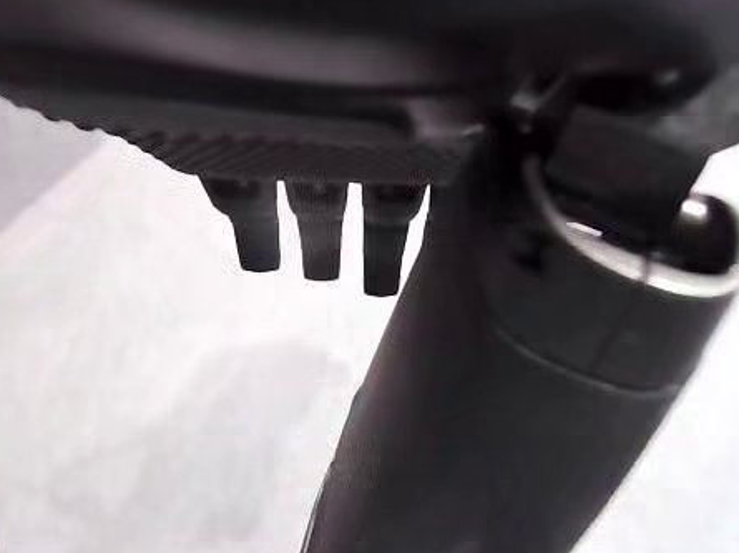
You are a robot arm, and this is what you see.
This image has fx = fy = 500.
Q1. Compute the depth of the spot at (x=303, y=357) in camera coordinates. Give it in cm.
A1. 40.0

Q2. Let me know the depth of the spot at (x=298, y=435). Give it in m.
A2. 0.392

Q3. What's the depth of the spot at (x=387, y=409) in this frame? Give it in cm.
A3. 6.8

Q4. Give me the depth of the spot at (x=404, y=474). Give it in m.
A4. 0.067

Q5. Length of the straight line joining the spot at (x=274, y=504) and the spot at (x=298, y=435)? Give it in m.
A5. 0.062

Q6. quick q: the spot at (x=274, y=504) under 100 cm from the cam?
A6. yes

